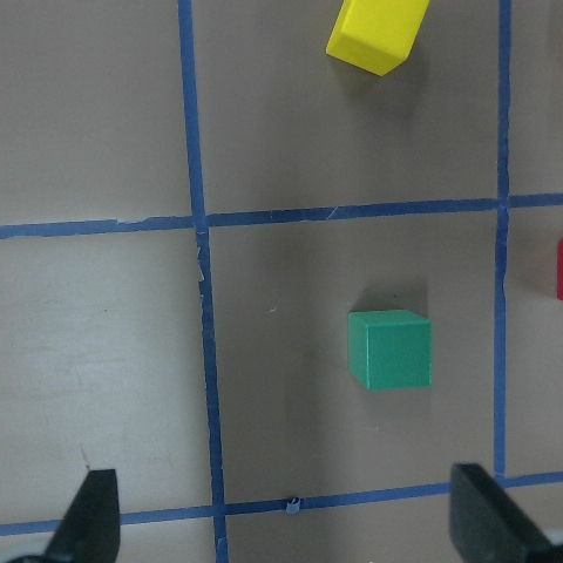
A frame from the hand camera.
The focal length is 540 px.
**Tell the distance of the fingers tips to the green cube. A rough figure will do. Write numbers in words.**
twenty-five centimetres

